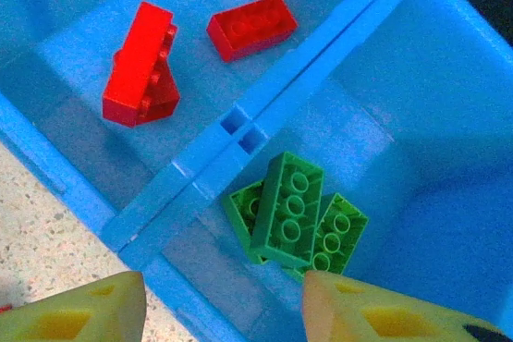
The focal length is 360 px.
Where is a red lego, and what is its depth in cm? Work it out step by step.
Position in the image: (252, 27)
Endpoints: (244, 5), (260, 49)
Span in pixels = √((260 - 244)² + (49 - 5)²) = 47 px
Actual span ≈ 3.5 cm
Depth = focal length × actual span / span in pixels = 360 × 3.5 / 47 = 26.8 cm
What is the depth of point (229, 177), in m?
0.141
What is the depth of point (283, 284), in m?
0.249
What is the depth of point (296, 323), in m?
0.244
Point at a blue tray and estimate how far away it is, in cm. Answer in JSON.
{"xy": [400, 109], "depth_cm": 28.4}
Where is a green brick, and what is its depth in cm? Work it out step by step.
Position in the image: (284, 235)
Endpoints: (278, 261), (303, 159)
Span in pixels = √((303 - 278)² + (261 - 159)²) = 105 px
Actual span ≈ 6.6 cm
Depth = focal length × actual span / span in pixels = 360 × 6.6 / 105 = 22.6 cm
